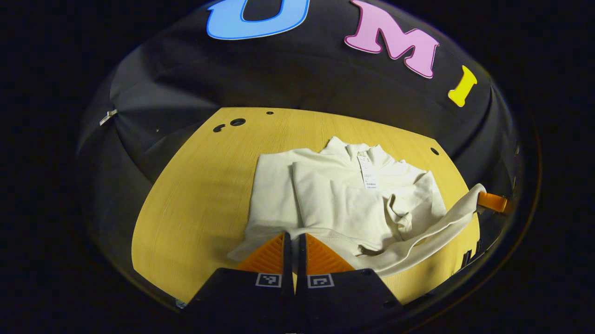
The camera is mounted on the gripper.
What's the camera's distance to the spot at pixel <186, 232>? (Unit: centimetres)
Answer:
The camera is 19.3 centimetres from the spot at pixel <186, 232>.
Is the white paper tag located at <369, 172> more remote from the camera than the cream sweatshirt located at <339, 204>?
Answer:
yes
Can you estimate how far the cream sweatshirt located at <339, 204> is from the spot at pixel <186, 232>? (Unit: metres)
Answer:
roughly 0.285 metres
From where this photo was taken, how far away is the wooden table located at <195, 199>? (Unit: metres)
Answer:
Depth: 0.247 metres.
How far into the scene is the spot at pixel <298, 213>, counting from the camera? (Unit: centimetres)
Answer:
About 24.2 centimetres.
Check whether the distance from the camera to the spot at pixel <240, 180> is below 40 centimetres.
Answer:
yes
